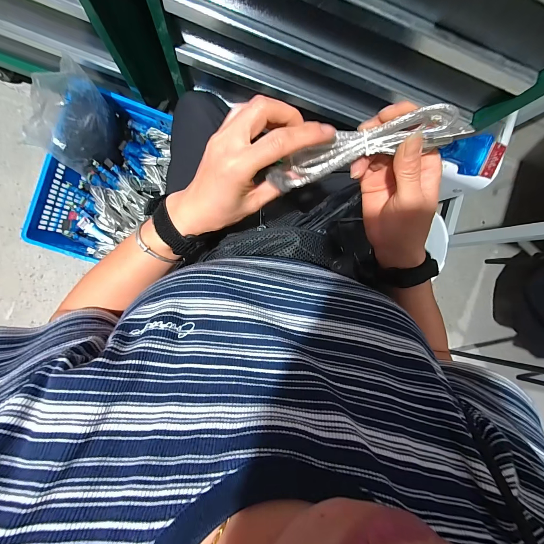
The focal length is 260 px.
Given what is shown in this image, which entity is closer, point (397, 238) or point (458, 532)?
point (458, 532)

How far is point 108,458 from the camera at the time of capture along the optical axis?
13.9cm

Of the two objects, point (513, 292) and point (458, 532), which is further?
point (513, 292)

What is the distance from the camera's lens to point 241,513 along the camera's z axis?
127 mm

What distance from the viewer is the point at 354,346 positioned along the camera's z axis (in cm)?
21.0

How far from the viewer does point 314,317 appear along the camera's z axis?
0.22 meters

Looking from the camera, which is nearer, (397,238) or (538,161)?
(397,238)

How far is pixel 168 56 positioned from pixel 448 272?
4.181 feet

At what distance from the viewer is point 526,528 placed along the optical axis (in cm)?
14.1

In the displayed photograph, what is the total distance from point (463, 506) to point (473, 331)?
1278 mm

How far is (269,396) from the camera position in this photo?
17.1cm

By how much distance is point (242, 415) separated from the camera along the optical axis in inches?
6.24

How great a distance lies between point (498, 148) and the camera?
0.813 feet

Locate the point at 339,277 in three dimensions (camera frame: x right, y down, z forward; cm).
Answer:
(7.2, 0.6, 27.5)

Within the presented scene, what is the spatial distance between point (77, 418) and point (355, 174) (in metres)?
0.26

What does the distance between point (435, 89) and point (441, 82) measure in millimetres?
14

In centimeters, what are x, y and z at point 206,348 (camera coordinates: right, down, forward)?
(-4.7, 5.5, 18.4)

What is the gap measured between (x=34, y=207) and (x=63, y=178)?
0.411 feet

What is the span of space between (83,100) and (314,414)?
2.803 ft

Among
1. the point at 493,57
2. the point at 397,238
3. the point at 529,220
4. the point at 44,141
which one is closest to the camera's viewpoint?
the point at 397,238

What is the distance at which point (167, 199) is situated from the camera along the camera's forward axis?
0.852ft

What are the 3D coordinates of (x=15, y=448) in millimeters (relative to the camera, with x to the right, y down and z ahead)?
(-136, 93, 135)

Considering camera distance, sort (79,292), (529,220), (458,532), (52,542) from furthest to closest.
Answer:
(529,220), (79,292), (458,532), (52,542)
